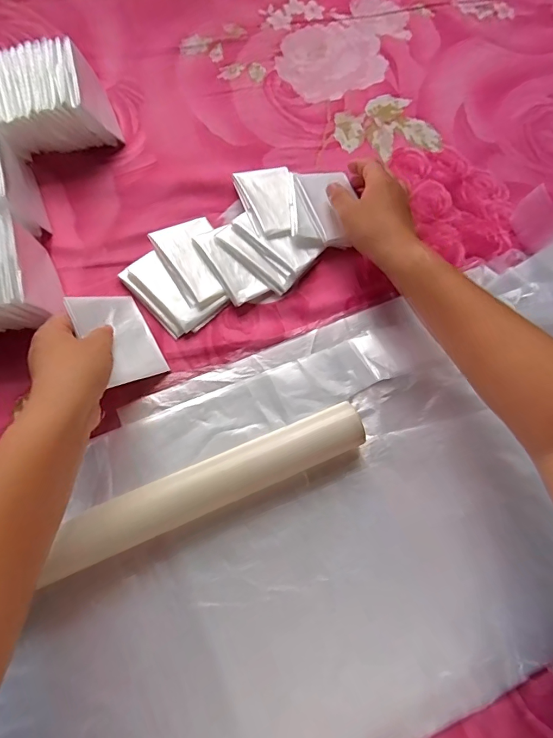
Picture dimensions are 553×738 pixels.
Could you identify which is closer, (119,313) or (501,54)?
(119,313)

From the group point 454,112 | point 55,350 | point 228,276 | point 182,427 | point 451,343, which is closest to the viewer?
point 55,350

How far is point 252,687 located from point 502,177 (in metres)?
0.557

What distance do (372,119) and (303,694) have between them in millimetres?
572

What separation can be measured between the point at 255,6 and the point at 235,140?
213mm

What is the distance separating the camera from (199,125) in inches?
18.80

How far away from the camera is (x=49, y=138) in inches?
16.85

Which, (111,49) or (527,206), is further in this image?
(111,49)

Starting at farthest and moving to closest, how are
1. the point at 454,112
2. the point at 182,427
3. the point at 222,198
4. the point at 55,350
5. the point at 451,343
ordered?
the point at 454,112
the point at 222,198
the point at 182,427
the point at 451,343
the point at 55,350

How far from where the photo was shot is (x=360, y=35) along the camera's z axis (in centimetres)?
53.3

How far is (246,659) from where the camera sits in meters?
0.327

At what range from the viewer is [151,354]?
0.387 metres

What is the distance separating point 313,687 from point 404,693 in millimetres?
70

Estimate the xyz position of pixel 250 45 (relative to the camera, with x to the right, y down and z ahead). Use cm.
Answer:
(-3.1, -39.0, 51.4)

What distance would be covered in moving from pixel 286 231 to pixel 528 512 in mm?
340

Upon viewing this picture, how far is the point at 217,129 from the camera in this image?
475 mm

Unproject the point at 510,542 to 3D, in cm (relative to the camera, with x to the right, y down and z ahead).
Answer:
(19.9, 14.7, 36.3)

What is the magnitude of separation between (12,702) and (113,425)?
20.2cm

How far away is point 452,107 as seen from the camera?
0.510 meters

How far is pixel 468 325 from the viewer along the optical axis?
32.8 cm

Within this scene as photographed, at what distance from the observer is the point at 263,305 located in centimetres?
41.7

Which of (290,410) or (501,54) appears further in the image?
(501,54)

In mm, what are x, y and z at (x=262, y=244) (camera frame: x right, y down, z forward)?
(-14, -123, 420)
